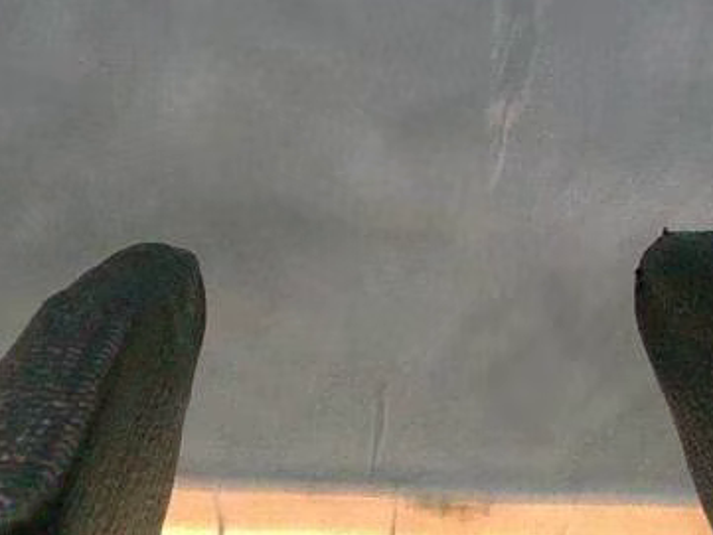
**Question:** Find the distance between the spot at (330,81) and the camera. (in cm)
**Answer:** 49.5 cm.

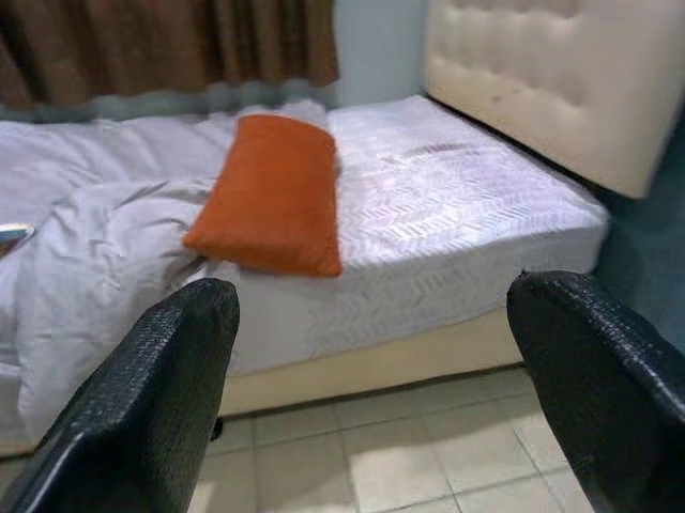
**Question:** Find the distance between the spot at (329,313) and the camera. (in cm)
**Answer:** 77.0 cm.

